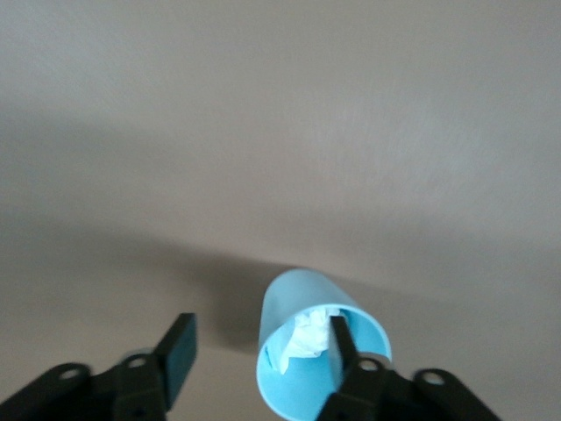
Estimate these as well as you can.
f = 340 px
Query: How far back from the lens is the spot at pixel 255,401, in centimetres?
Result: 27.5 cm.
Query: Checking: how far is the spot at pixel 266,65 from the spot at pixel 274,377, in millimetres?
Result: The distance is about 195 mm.
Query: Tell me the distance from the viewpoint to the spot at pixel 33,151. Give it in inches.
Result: 8.6 in.
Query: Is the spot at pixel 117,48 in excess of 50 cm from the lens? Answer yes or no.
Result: No
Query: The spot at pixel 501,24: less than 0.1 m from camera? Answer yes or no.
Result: No
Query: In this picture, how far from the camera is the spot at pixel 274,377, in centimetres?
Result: Approximately 19.3 cm.
